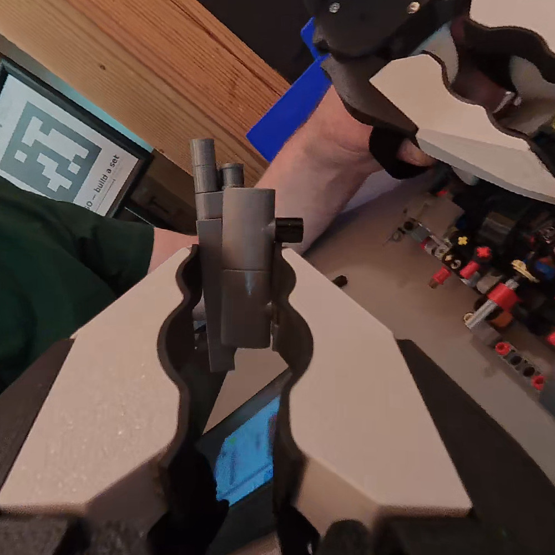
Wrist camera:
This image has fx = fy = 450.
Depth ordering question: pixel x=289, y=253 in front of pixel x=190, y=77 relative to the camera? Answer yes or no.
Yes
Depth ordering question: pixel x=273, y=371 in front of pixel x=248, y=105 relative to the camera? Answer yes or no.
Yes
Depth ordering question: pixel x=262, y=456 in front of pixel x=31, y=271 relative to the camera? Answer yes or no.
Yes
